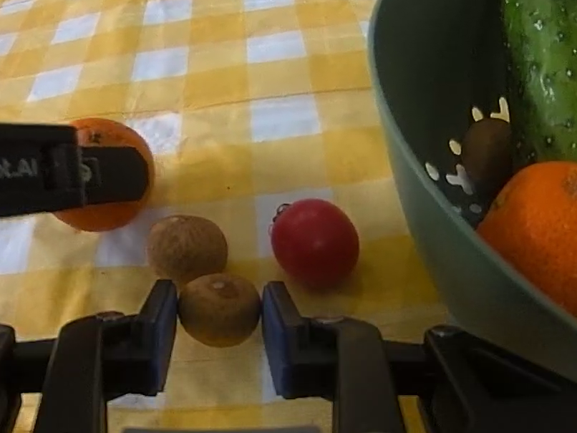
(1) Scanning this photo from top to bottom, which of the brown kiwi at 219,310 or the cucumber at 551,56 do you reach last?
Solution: the brown kiwi
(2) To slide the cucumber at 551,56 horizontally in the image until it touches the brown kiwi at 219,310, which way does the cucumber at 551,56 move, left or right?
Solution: left
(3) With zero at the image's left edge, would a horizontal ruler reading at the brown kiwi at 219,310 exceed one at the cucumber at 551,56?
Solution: no
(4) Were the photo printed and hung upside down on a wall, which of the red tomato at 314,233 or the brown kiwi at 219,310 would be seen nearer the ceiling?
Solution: the brown kiwi
